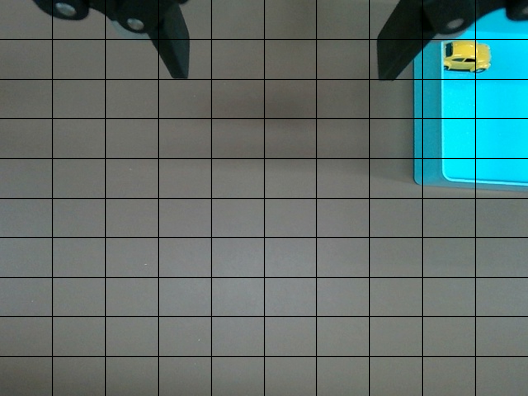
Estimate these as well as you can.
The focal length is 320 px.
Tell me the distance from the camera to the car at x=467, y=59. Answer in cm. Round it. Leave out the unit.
56
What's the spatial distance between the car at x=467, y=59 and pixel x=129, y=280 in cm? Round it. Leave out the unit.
70
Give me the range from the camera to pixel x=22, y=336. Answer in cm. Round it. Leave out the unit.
52
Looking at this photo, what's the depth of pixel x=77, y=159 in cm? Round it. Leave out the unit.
55
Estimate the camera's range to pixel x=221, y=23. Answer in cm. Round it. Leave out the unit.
59
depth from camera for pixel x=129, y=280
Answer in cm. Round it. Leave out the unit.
53
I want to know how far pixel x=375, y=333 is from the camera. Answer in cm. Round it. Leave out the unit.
54
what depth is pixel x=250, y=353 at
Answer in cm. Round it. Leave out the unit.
53
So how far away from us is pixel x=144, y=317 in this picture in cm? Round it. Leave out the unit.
53
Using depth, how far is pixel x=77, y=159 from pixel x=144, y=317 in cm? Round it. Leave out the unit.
30
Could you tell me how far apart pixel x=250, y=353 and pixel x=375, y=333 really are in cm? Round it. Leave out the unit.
21
